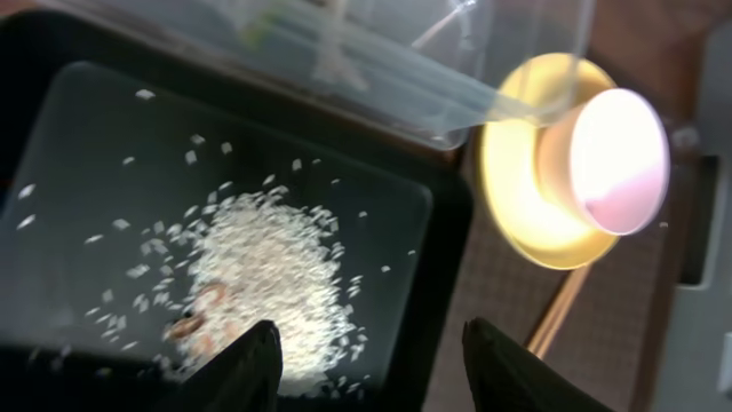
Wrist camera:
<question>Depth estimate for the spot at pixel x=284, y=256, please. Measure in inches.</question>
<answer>Looks like 9.6in.</answer>
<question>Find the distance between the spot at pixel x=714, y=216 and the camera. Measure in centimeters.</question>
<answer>About 38.5cm.</answer>
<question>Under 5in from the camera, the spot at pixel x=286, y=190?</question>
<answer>No.</answer>
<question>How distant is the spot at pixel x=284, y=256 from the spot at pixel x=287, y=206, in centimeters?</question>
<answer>Just about 3.3cm.</answer>
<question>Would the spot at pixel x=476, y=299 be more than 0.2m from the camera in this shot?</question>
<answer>Yes.</answer>
